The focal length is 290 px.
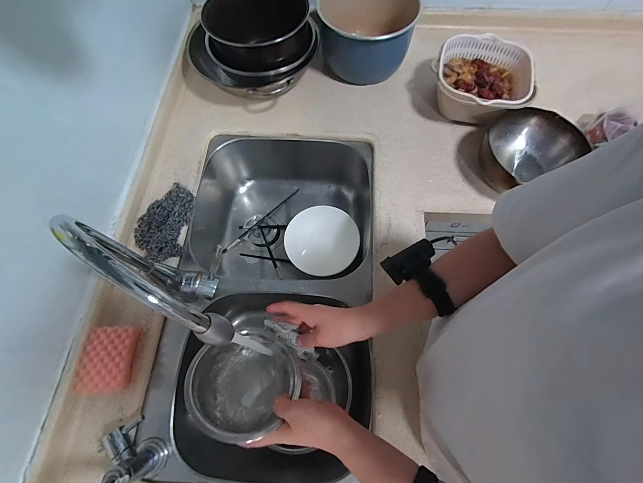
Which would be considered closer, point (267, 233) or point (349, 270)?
point (349, 270)

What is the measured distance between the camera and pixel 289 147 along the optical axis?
32.07 inches

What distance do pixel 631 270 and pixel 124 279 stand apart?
0.324 metres

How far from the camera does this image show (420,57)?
2.864 feet

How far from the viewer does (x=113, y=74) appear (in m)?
0.555

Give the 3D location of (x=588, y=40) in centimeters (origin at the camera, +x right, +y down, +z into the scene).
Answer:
(81.9, -61.8, 90.2)

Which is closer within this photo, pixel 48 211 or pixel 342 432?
pixel 342 432

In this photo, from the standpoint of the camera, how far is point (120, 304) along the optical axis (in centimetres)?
52.7

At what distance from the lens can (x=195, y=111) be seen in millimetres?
709

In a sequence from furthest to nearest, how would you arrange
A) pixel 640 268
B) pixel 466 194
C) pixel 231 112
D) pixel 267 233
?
pixel 267 233, pixel 231 112, pixel 466 194, pixel 640 268

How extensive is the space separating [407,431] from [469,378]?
27.2 centimetres

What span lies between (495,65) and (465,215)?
41.9 cm

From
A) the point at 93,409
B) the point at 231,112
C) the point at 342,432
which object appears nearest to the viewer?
the point at 342,432

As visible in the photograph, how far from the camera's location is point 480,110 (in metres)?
0.636

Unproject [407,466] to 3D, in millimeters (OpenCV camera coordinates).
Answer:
(97, 253, 331)

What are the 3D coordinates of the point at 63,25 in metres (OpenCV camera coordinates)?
(-0.403, -0.337, 0.458)

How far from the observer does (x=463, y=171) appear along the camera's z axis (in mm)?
654

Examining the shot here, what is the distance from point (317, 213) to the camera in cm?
73.0

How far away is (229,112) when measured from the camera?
70.9 cm

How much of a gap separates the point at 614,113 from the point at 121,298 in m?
1.059

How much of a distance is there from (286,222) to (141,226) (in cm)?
33.9

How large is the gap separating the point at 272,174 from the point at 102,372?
595mm

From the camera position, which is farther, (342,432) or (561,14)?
(561,14)
